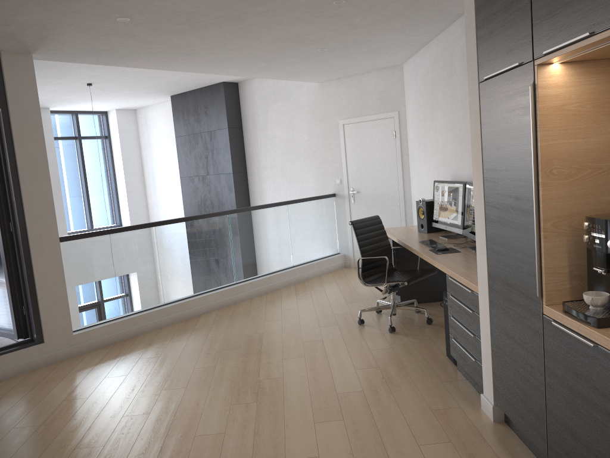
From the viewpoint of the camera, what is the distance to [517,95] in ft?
7.82

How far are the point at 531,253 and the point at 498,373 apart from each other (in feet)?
2.81

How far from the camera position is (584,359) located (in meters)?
2.03

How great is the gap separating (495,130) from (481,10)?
2.04ft

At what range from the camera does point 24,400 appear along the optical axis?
12.9 feet

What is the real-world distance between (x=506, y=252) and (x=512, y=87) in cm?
80

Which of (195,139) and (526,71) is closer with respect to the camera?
(526,71)

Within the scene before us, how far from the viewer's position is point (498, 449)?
2.75 metres

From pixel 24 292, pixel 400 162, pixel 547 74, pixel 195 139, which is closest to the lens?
pixel 547 74

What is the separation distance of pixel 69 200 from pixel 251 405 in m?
8.34

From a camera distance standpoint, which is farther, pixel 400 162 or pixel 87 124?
pixel 87 124

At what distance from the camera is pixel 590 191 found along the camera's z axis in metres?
2.26

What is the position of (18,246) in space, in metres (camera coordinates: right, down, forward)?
(-2.49, 0.15, 4.59)

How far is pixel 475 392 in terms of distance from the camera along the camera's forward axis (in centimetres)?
341

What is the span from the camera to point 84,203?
10665 mm

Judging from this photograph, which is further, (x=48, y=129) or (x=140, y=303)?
(x=48, y=129)

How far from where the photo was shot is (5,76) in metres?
4.39

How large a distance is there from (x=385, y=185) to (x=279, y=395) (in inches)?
162

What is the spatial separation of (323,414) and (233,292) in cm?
312

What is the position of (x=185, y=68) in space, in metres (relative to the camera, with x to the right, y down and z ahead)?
(-1.29, -1.74, 5.72)

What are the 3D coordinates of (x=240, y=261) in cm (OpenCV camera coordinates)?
(-79, 40, 644)

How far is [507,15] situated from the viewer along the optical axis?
2407mm

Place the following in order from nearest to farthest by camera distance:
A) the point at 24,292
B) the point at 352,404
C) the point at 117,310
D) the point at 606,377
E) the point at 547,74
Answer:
the point at 606,377 < the point at 547,74 < the point at 352,404 < the point at 24,292 < the point at 117,310
